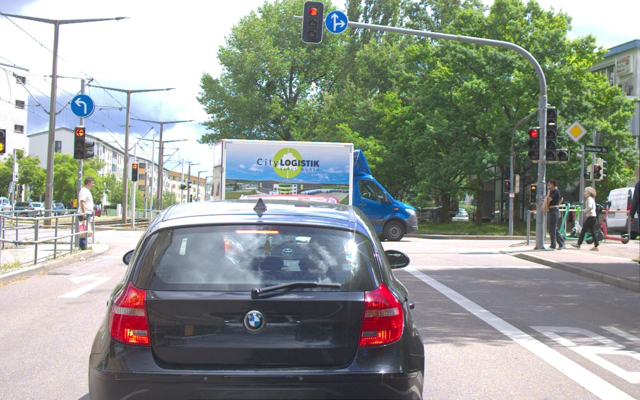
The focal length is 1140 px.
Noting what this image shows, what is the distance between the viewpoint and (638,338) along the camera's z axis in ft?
39.8

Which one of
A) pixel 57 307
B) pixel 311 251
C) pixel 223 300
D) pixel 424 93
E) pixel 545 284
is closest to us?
pixel 223 300

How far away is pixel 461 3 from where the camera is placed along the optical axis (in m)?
69.0

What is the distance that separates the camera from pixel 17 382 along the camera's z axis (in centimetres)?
884

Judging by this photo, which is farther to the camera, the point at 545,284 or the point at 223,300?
the point at 545,284

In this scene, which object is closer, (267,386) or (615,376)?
(267,386)

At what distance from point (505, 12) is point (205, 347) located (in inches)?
2262

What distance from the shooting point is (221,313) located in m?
5.33

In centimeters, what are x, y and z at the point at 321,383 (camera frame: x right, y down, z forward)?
(2, 86, 529)

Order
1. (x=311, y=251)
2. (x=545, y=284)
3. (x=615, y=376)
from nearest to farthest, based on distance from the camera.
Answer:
(x=311, y=251) → (x=615, y=376) → (x=545, y=284)

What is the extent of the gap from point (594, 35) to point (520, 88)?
4.80 metres

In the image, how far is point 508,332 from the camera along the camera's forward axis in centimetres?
1240

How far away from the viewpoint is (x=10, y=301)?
49.2ft

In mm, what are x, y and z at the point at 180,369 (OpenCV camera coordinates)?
(-635, 794, 5264)

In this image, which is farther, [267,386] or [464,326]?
[464,326]

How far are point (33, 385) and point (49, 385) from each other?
14 centimetres

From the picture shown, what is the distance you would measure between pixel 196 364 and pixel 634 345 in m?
7.25

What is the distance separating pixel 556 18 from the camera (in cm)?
6152

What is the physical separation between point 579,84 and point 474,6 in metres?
13.5

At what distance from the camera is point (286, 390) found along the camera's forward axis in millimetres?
5287

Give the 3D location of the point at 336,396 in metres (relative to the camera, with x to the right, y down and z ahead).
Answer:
(0.09, 0.92, 5.26)

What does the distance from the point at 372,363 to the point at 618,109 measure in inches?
2209

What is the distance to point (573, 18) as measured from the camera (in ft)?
195
